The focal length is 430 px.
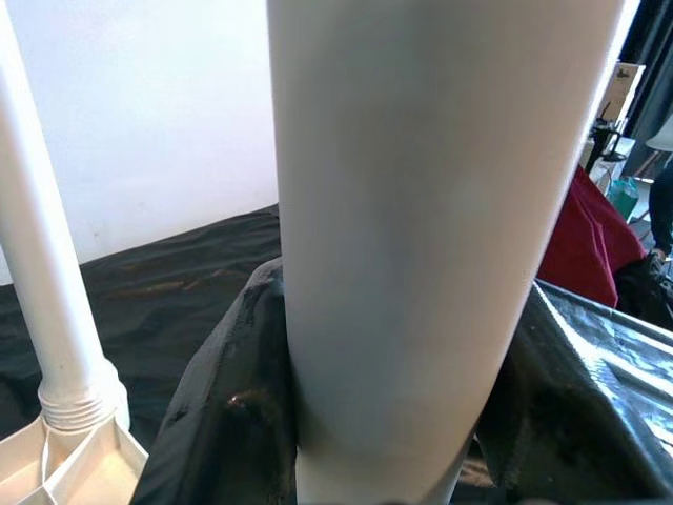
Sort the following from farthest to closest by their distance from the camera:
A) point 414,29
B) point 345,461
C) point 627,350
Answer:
point 627,350
point 345,461
point 414,29

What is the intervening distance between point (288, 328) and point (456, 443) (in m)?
0.03

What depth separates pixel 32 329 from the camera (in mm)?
315

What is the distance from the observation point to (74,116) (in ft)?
2.04

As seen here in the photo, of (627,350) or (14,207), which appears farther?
(627,350)

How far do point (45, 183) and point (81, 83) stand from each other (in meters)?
0.43

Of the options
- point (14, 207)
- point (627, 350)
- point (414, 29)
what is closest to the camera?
point (414, 29)

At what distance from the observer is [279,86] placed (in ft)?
0.20

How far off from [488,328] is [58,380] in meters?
0.37

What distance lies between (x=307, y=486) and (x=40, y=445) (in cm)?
36.4

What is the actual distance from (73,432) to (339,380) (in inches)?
14.20

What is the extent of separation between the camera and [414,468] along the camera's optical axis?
0.07m

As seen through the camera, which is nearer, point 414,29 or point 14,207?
point 414,29

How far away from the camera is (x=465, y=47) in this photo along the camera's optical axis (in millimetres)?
47

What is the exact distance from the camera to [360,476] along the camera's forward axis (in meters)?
0.07

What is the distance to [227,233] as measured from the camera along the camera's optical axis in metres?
0.81

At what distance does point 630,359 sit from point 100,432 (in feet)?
1.98

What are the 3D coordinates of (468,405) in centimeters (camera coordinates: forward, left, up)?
(6.3, -1.9, -2.3)

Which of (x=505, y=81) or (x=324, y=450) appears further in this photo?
(x=324, y=450)

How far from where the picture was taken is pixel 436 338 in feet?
0.18

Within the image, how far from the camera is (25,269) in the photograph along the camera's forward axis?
0.29 meters

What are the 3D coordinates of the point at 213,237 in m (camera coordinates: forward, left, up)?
(0.793, 0.239, 0.028)

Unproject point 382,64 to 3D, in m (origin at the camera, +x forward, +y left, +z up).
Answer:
(0.050, -0.005, 0.022)
